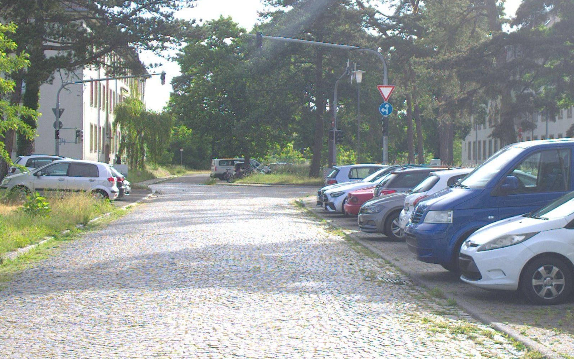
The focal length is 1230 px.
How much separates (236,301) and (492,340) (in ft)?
10.4

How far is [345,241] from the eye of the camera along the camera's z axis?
2470 centimetres

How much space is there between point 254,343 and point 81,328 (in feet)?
6.15

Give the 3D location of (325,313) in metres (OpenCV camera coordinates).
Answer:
(0.41, 1.40, 12.88)

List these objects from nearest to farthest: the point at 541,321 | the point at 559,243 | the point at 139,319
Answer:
the point at 139,319 < the point at 541,321 < the point at 559,243

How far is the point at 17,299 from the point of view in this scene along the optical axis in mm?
13899

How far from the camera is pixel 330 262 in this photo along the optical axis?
1913cm

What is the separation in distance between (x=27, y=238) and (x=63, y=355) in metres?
11.9

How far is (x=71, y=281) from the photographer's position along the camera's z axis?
1604 centimetres

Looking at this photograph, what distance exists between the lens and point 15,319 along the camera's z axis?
12.2 meters

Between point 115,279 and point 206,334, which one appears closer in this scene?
point 206,334

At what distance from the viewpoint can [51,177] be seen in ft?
128

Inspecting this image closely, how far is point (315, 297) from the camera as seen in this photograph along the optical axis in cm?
1419

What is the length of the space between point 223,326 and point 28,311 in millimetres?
2472

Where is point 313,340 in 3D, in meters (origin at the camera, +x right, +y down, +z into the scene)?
(0.23, 1.38, 10.62)

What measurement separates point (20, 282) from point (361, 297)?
4.71 m

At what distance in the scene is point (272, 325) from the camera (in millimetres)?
11576

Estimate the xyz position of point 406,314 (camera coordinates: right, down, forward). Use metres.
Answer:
(1.28, 1.43, 13.15)

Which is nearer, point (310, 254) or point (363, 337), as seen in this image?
point (363, 337)

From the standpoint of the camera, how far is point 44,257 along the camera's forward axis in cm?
2023

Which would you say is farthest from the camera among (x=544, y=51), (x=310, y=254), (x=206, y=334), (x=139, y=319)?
(x=544, y=51)

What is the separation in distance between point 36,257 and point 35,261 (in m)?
0.54

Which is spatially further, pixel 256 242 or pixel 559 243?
pixel 256 242
